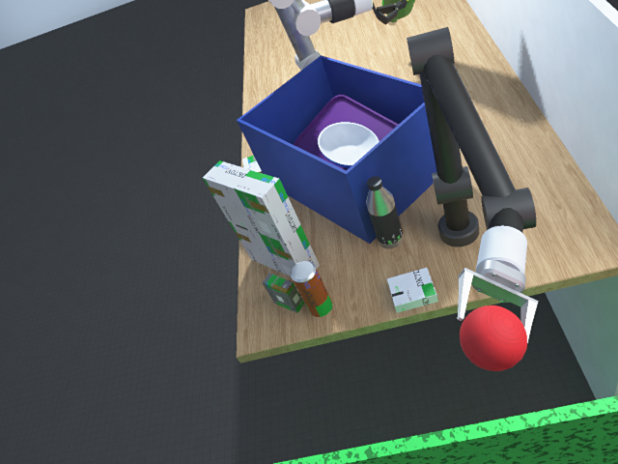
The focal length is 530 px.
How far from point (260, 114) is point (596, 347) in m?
1.077

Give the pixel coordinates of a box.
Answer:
(412, 290)

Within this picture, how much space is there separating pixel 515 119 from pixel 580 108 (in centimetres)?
26.6

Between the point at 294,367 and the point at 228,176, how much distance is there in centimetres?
103.4

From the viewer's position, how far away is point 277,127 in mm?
1417

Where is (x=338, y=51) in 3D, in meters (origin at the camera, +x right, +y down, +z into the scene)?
(0.102, -0.625, 1.851)

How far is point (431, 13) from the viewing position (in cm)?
183.5

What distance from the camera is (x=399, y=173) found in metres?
1.186

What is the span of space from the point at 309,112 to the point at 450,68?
0.634 meters

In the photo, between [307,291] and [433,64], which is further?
[307,291]

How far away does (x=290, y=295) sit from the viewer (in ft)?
3.656

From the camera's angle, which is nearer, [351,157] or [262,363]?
[351,157]

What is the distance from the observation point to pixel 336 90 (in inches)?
57.73

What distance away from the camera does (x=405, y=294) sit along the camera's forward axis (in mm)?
1074

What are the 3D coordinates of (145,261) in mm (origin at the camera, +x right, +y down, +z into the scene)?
(-785, 141, 2558)

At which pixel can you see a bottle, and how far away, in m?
(383, 215), 1.119 m

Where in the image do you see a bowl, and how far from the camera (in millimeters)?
(346,143), 1283 millimeters

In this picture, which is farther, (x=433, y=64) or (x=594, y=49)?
(x=594, y=49)

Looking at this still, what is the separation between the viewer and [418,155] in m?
1.205

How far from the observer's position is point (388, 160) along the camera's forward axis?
1.143 metres
